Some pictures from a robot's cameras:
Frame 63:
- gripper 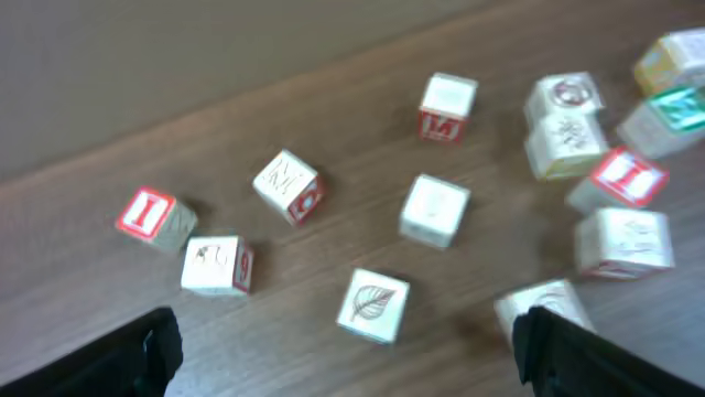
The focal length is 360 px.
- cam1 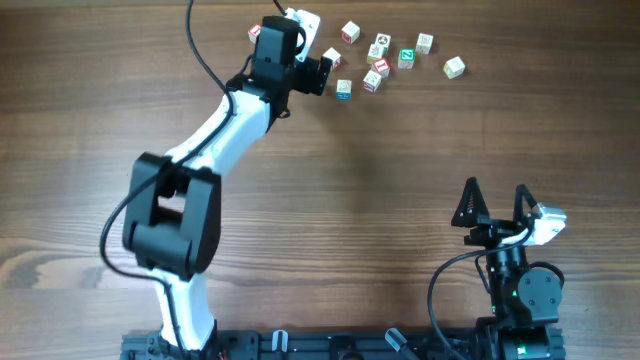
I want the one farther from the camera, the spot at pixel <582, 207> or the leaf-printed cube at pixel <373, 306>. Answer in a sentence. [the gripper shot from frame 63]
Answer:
The spot at pixel <582, 207> is further.
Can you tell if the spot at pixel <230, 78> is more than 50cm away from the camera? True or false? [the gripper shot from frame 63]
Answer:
false
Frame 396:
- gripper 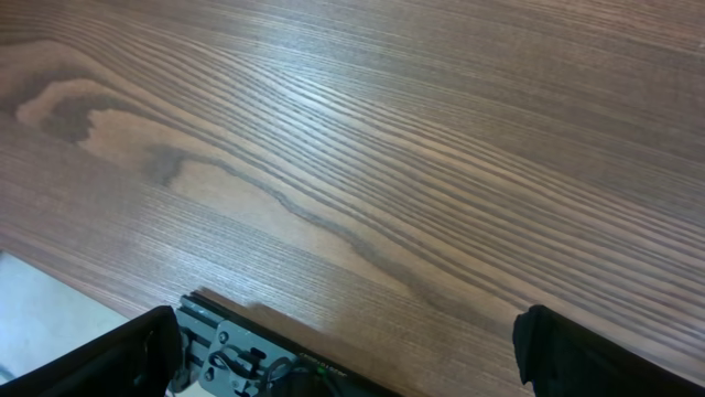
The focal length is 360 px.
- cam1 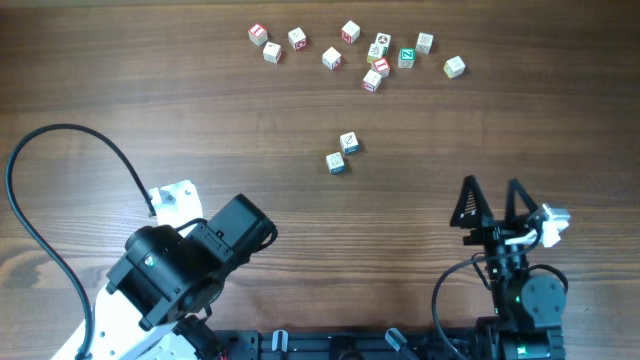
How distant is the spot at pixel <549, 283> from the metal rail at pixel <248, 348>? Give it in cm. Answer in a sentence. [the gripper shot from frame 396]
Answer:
The distance is about 26.6cm.
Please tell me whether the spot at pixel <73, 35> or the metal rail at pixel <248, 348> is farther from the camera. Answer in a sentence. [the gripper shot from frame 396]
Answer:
The spot at pixel <73, 35> is the farther one.
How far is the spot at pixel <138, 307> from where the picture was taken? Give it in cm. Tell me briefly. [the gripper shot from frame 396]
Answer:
About 36.8cm from the camera.
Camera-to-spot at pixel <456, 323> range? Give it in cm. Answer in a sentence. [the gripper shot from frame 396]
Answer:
I'd estimate 30.9cm.
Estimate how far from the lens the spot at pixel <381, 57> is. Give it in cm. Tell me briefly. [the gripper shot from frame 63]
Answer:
Approximately 30.5cm.
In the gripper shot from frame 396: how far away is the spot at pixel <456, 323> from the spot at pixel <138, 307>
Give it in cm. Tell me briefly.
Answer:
About 31.8cm, straight-line.
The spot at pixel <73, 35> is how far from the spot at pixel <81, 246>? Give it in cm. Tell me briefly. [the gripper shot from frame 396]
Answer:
approx 23.8cm
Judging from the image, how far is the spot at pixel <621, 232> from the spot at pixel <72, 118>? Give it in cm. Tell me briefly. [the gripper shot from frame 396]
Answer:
~55.5cm
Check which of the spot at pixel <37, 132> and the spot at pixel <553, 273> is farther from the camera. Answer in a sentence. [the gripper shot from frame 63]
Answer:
That would be the spot at pixel <37, 132>.
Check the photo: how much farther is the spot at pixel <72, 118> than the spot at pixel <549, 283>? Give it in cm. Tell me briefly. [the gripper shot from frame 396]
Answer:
By about 9.9cm.
